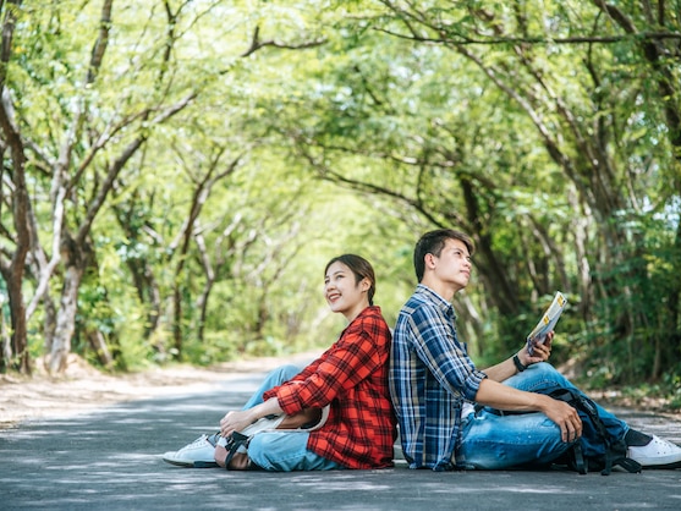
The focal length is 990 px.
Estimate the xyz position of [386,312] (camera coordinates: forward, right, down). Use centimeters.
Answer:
(6284, 296, 362)

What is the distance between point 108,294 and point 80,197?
2055 mm

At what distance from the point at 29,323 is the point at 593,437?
50.9 ft

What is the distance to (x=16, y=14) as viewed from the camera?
521 inches

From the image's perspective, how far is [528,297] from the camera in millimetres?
24114

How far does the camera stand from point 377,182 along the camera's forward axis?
91.3 feet

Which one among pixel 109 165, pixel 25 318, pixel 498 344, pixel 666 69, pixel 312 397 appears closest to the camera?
pixel 312 397

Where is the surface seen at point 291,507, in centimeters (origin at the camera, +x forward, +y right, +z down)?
(444, -22, 114)

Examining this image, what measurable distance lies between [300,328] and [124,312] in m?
44.4

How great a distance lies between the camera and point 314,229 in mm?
43081

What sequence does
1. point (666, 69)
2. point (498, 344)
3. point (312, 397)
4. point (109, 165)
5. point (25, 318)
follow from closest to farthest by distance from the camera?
point (312, 397) → point (666, 69) → point (25, 318) → point (109, 165) → point (498, 344)

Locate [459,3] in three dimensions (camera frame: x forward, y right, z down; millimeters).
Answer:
(11265, 1356, -2886)

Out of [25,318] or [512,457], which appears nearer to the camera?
[512,457]

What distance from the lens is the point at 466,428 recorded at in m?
5.63

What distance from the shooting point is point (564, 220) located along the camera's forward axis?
1927cm

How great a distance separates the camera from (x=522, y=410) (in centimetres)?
537

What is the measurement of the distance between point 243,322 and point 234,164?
54.4 ft

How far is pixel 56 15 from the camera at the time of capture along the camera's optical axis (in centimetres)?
1488

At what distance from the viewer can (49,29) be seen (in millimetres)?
14965

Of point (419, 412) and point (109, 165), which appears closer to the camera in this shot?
point (419, 412)

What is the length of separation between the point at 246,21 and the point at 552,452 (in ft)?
42.3

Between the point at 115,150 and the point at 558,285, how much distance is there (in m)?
10.5
